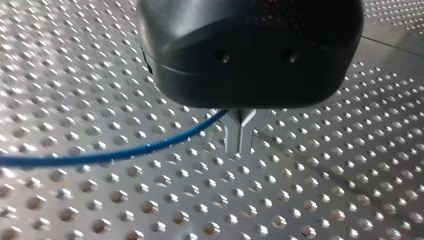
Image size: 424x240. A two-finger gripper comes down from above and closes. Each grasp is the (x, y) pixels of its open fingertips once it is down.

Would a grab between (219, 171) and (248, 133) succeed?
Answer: No

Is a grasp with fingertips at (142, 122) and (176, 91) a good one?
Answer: No

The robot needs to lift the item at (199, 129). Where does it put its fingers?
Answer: [[174, 134], [225, 131]]

